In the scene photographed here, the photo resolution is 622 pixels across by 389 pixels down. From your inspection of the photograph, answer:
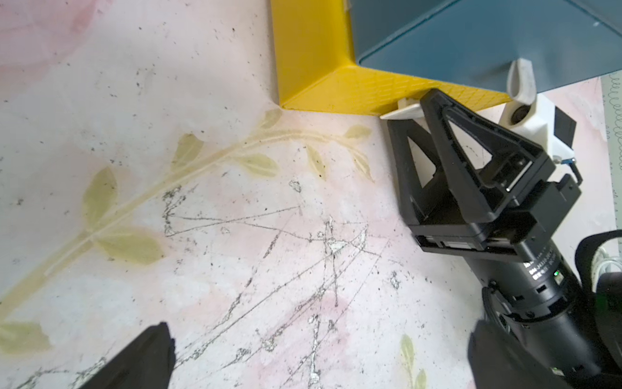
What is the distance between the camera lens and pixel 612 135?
2.155 ft

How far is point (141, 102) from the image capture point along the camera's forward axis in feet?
0.552

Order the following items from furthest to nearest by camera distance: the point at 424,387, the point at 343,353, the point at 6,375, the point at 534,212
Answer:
the point at 424,387 → the point at 343,353 → the point at 534,212 → the point at 6,375

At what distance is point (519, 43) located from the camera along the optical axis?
0.450 ft

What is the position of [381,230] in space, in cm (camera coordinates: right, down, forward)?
(5.6, 2.6, 25.4)

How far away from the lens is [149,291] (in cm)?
16.7

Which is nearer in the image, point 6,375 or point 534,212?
point 6,375

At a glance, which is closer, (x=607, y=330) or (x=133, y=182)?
(x=133, y=182)

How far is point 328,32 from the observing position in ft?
0.504

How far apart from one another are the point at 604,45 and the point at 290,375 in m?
0.235

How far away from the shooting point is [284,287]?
0.207 m

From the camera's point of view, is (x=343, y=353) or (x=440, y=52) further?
(x=343, y=353)

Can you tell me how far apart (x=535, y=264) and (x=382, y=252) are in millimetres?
101

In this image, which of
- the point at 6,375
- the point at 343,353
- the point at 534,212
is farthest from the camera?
the point at 343,353

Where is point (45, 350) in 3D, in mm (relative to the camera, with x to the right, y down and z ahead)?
(-112, 61, 145)

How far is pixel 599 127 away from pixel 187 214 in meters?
0.752

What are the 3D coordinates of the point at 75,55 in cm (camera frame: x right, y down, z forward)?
(-11.4, -6.4, 15.4)

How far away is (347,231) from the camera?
23.6cm

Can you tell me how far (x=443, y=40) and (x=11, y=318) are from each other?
0.209 metres

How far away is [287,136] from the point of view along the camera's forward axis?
0.702 feet

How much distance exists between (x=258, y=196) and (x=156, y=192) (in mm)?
57

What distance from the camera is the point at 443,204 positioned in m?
0.247

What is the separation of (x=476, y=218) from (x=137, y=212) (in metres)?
0.189
